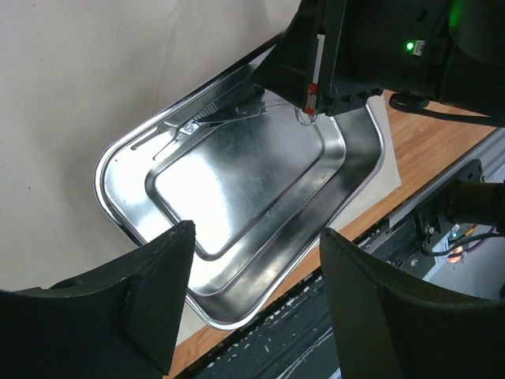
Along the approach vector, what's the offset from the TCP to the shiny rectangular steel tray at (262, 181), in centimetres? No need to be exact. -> 11
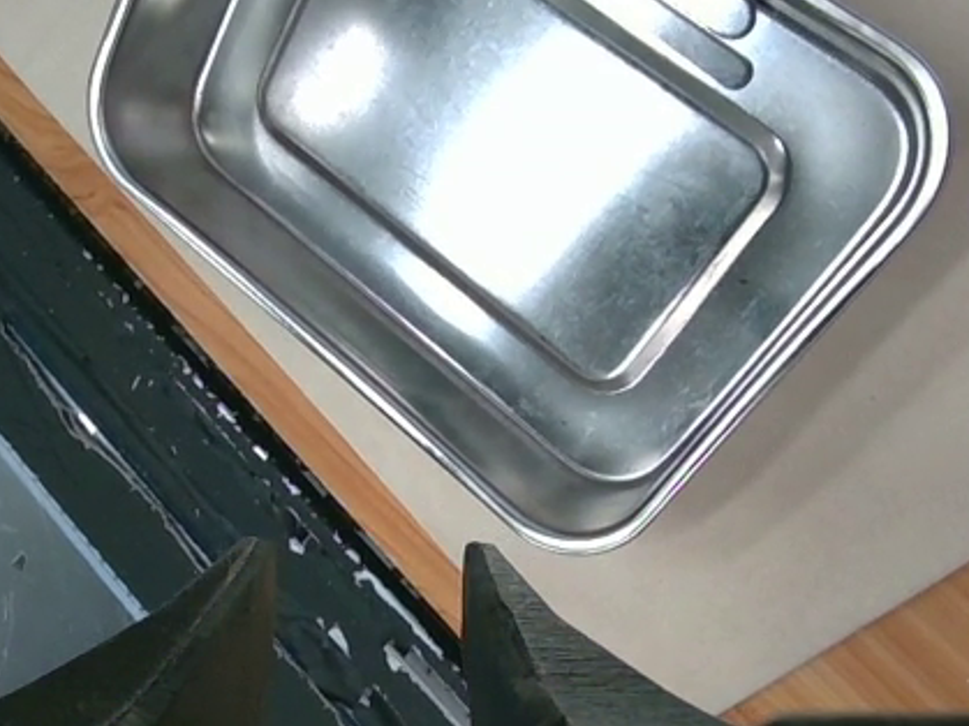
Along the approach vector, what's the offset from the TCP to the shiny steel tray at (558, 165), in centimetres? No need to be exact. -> 17
